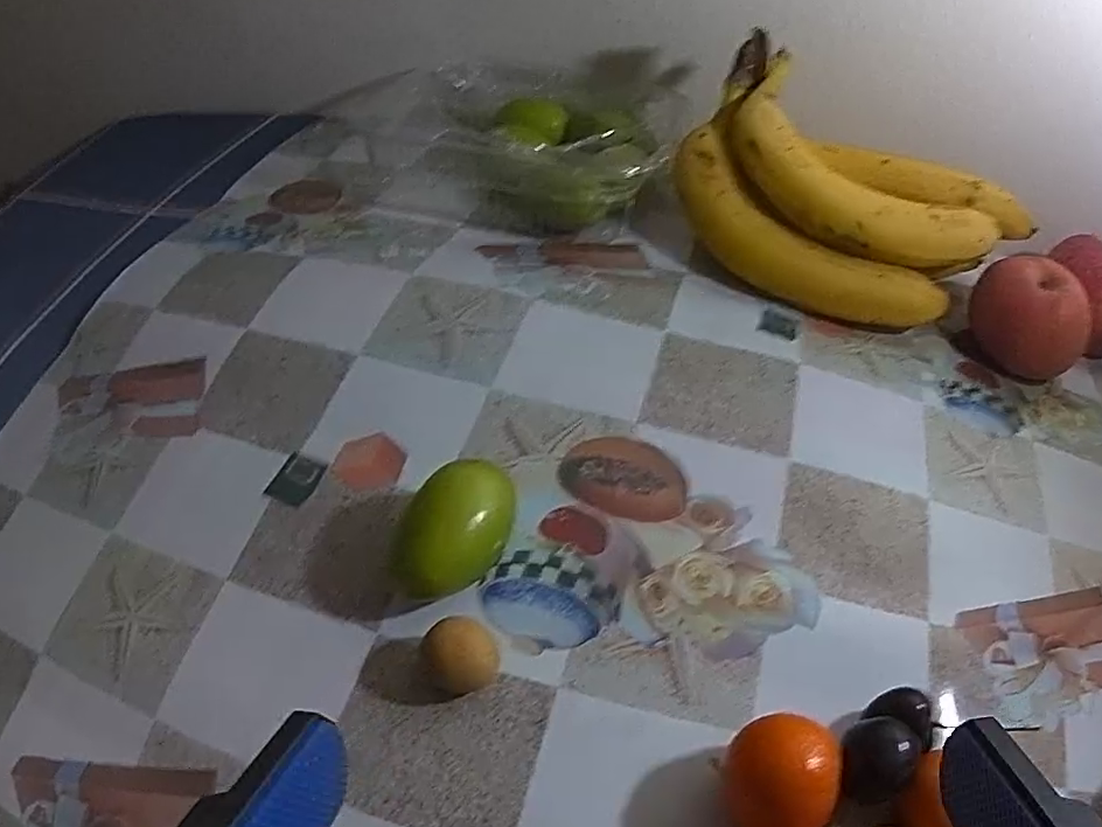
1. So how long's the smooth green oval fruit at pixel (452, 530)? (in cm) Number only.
5.1
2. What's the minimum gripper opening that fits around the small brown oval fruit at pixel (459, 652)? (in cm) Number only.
2.3
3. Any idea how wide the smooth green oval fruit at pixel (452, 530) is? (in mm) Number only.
35
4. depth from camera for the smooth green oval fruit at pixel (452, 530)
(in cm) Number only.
22.8
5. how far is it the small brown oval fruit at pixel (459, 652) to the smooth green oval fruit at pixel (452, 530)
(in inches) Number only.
1.6
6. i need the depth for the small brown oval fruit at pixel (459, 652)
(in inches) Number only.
8.4
